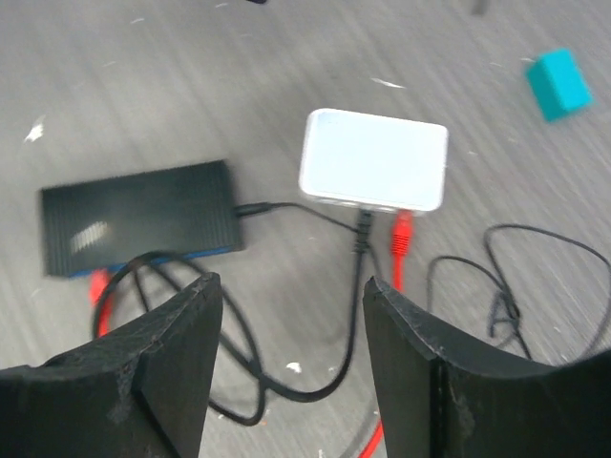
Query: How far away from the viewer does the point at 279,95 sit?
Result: It's 13.4 in away.
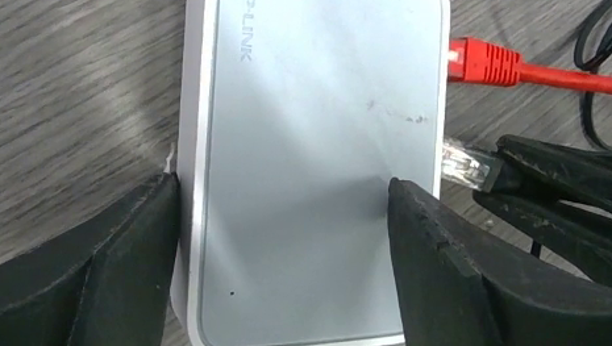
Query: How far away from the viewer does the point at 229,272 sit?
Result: It's 5.4 in away.
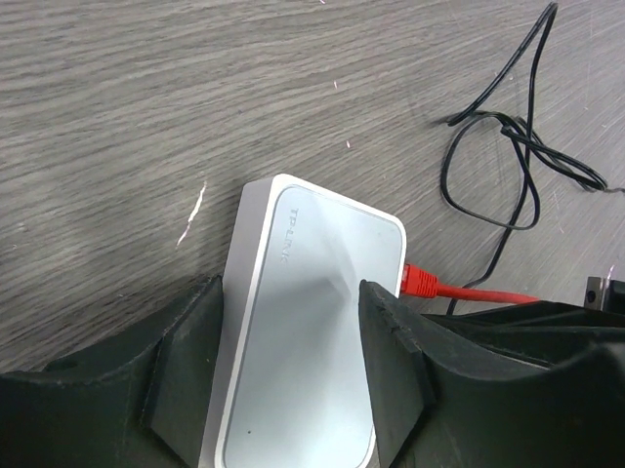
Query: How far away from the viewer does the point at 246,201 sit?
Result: It's 5.9 in away.
